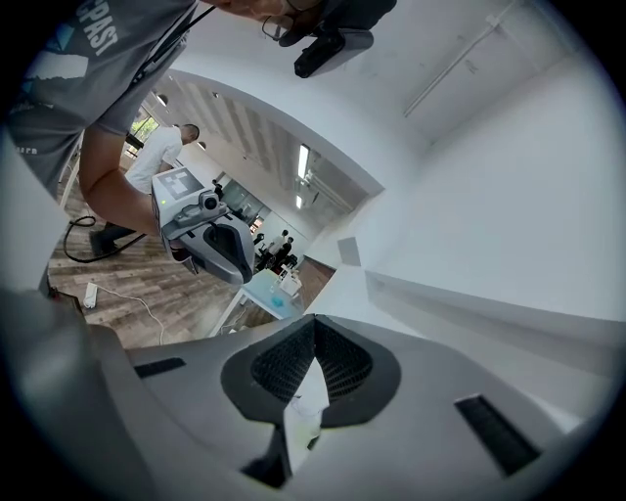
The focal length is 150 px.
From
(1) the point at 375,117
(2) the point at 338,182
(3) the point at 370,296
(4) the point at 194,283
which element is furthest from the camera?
(2) the point at 338,182

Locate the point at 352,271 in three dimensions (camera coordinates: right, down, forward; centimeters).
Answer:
(25.4, 17.2, 101.0)

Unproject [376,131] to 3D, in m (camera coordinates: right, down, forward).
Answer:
(0.538, -1.043, 1.078)

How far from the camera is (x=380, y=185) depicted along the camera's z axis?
1.07 metres

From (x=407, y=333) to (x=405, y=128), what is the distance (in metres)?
1.78

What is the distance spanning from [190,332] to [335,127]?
2305 mm

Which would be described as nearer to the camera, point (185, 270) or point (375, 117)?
point (375, 117)

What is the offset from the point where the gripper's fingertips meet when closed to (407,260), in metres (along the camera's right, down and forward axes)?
(0.422, 0.010, 0.503)

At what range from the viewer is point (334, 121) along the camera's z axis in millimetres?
1019

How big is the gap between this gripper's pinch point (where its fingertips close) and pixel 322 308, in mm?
1024

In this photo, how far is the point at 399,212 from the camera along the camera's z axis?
978 mm

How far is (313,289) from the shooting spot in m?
2.27

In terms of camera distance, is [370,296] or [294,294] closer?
[370,296]

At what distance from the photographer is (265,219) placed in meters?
5.76

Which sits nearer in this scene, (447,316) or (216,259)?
(216,259)

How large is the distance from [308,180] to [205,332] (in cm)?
332.5

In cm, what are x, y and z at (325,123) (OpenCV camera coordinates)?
(7.2, -101.6, 100.7)

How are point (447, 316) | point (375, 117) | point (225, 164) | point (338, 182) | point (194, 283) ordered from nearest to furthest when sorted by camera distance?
point (447, 316) → point (375, 117) → point (194, 283) → point (338, 182) → point (225, 164)

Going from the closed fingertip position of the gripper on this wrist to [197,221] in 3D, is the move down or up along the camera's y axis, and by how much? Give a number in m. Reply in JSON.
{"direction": "up", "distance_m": 0.087}

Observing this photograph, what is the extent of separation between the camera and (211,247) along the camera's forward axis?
161 millimetres

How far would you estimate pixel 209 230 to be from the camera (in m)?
0.17

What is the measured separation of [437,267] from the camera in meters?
0.43

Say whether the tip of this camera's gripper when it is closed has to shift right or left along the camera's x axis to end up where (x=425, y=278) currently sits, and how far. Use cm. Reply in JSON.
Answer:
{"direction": "right", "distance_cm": 40.1}

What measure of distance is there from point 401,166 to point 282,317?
68.83 inches

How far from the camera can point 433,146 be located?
3.681 ft

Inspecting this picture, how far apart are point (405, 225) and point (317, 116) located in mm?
1112

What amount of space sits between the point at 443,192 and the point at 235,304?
71.34 inches
